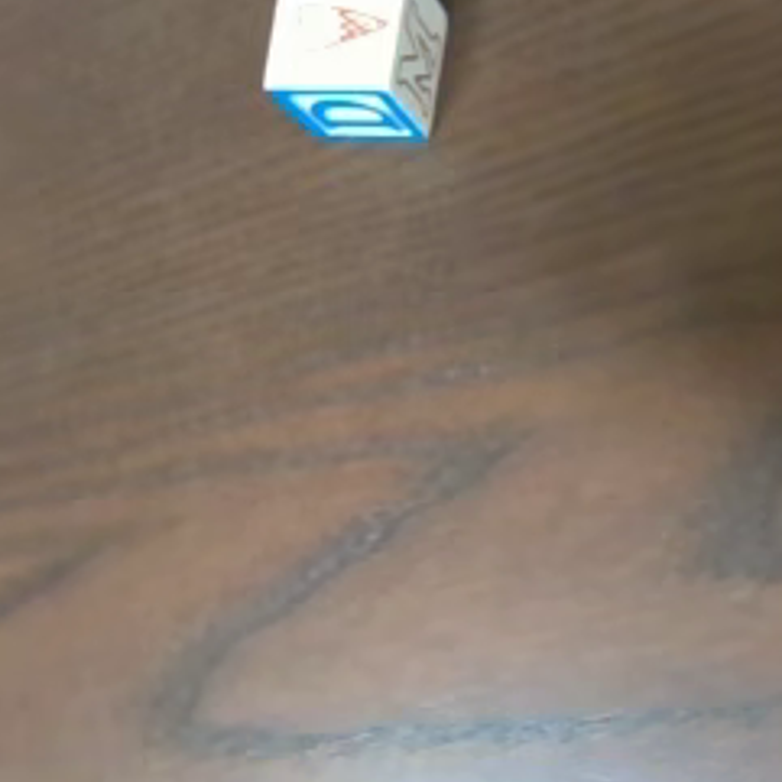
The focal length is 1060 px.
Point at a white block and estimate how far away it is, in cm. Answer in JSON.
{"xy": [358, 43], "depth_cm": 22.3}
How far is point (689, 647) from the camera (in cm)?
21.8
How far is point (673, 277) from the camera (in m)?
0.23
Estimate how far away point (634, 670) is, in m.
0.22
